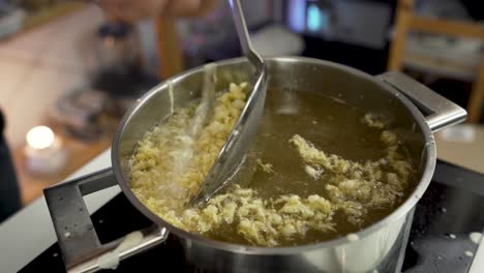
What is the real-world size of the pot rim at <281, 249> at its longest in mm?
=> 226 mm
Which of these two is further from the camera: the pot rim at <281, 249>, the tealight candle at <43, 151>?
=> the tealight candle
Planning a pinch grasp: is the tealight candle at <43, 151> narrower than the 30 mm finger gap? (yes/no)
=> no
